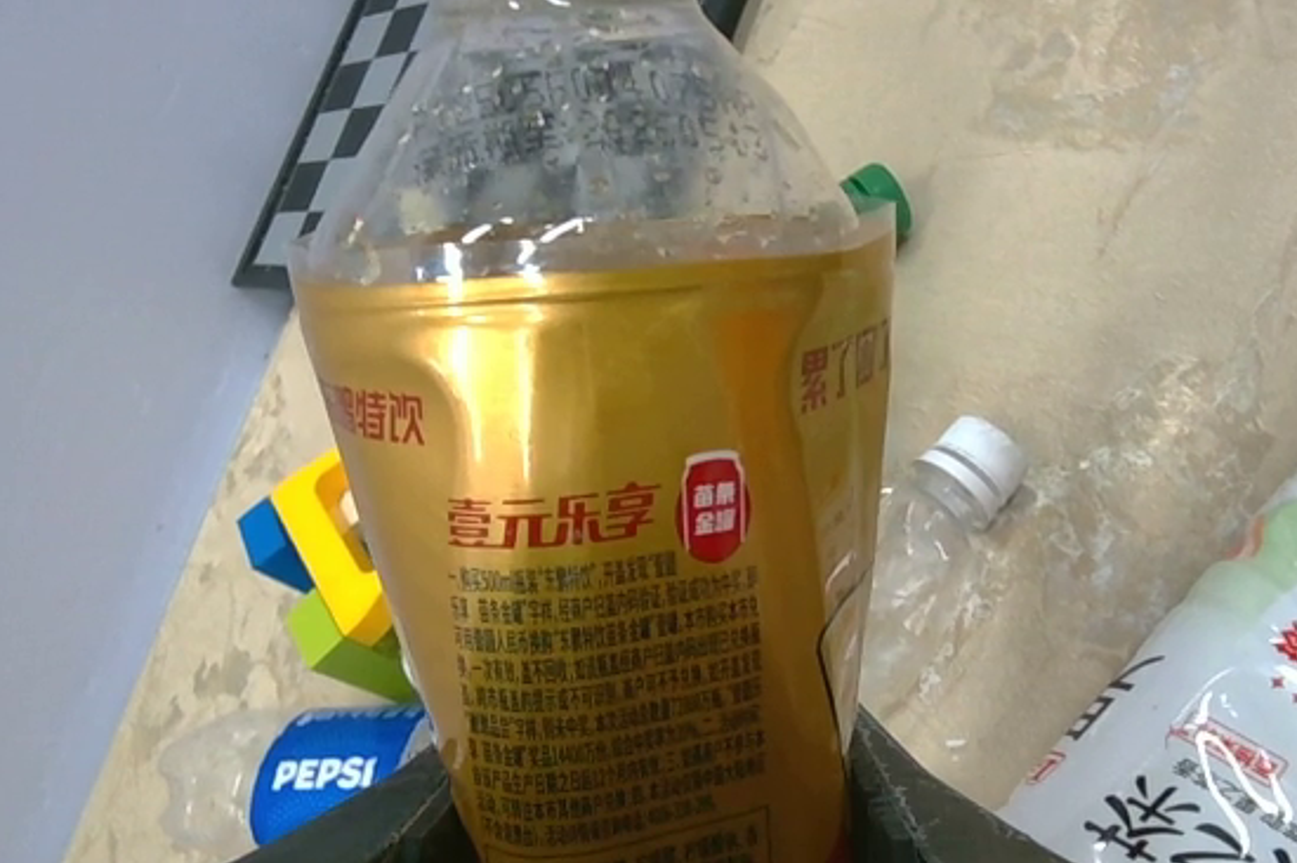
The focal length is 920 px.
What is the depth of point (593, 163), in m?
0.07
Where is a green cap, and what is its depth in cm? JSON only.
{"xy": [866, 185], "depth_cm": 34.4}
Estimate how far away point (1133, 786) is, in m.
0.20
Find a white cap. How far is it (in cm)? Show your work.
Location: (977, 453)
Opposite edges: (946, 433), (1014, 491)
Span in the image = sqrt((1014 - 946)**2 + (491 - 433)**2) = 89 px
True span ~ 2.9 cm
Depth = focal length * true span / span in the image = 920 * 2.9 / 89 = 30.0 cm
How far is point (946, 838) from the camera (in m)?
0.09
